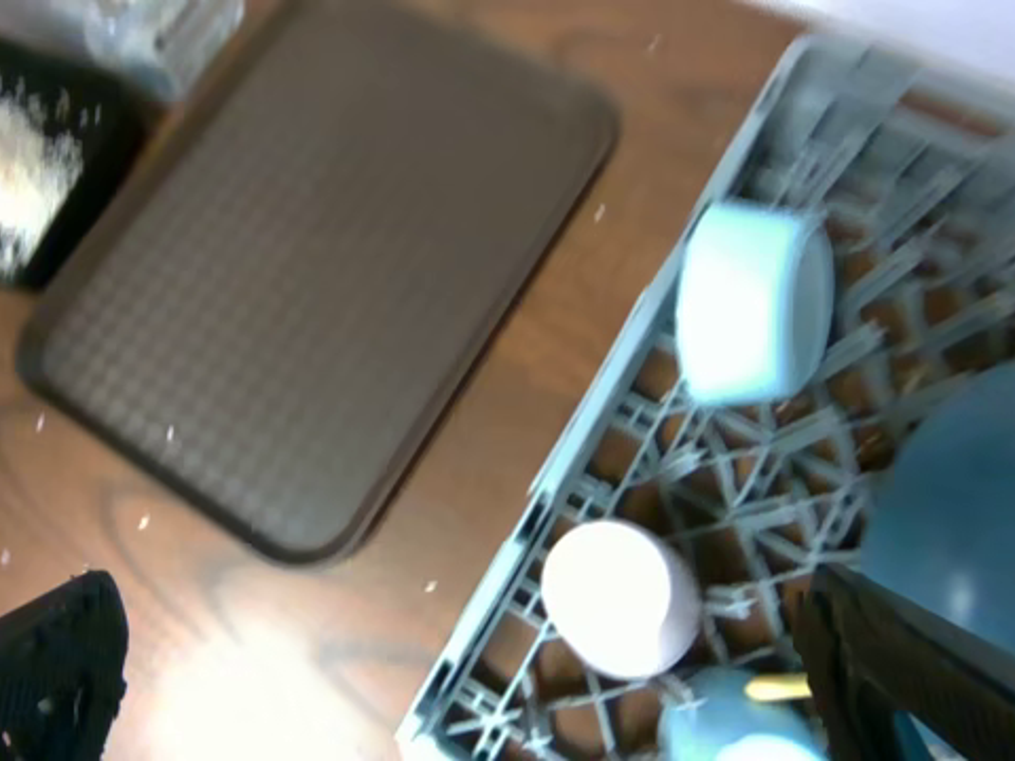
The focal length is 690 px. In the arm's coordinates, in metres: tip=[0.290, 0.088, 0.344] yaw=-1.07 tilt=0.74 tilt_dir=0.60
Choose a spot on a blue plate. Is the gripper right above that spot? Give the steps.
Blue plate: at (1005, 487)
Spot straight below the gripper: (498, 605)
Gap right in the picture ≈ 0.216 m
Gap up in the picture ≈ 0.049 m
Picture right, in the arm's axes = (cos(yaw), sin(yaw)) = (cos(-1.07), sin(-1.07)) = (0.480, -0.877)
Picture up, in the arm's axes = (-sin(yaw), cos(yaw)) = (0.877, 0.480)
Move = gap right × picture right + gap up × picture up = 0.216 × (0.480, -0.877) + 0.049 × (0.877, 0.480) = (0.147, -0.166) m
New position = tip + move = (0.290, 0.088) + (0.147, -0.166) = (0.437, -0.078) m
Length of the move = √(0.147² + (-0.166)²) = 0.222 m
Lined up (within 0.02 m)? 0.222 ≥ 0.02, so no
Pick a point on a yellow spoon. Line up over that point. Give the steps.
Yellow spoon: at (777, 685)
Spot straight below the gripper: (498, 605)
Gap right in the picture ≈ 0.140 m
Gap up in the picture ≈ -0.039 m
Picture right, in the arm's axes = (cos(yaw), sin(yaw)) = (cos(-1.07), sin(-1.07)) = (0.480, -0.877)
Picture up, in the arm's axes = (-sin(yaw), cos(yaw)) = (0.877, 0.480)
Move = gap right × picture right + gap up × picture up = 0.140 × (0.480, -0.877) + (-0.039) × (0.877, 0.480) = (0.033, -0.142) m
New position = tip + move = (0.290, 0.088) + (0.033, -0.142) = (0.323, -0.054) m
Length of the move = √(0.033² + (-0.142)²) = 0.146 m
Lined up to begin with (within 0.02 m)? 0.146 ≥ 0.02, so no
